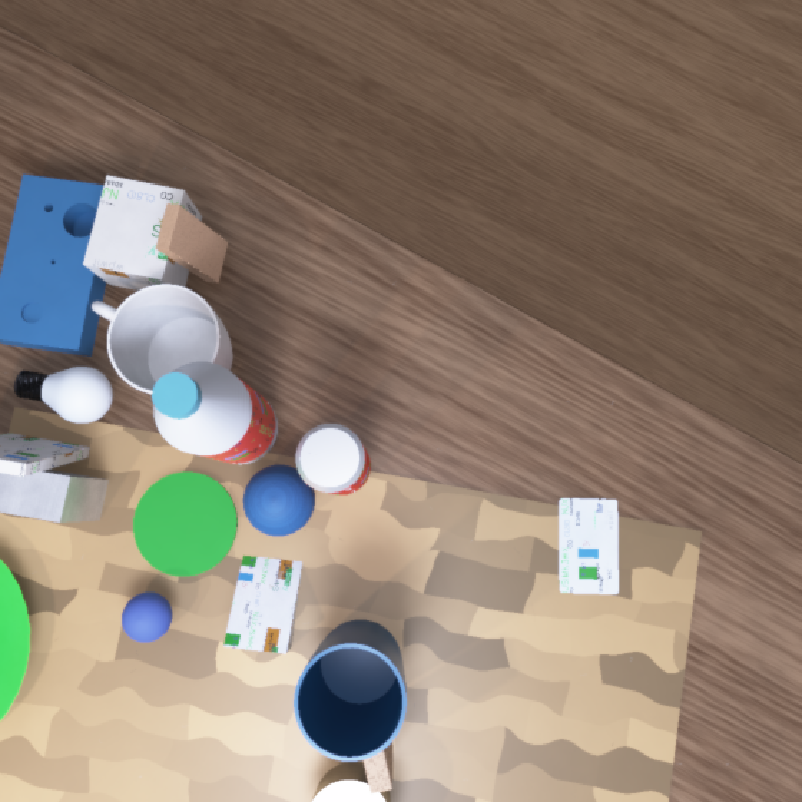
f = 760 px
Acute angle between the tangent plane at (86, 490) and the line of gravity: 0 degrees
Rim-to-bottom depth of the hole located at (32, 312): 0.3 cm
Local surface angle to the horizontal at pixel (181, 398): 0 degrees
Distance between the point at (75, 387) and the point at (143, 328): 8.2 cm
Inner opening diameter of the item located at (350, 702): 7.6 cm
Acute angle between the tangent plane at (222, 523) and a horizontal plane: 0 degrees
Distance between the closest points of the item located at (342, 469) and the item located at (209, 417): 4.2 cm
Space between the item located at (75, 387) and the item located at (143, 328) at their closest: 2.5 cm
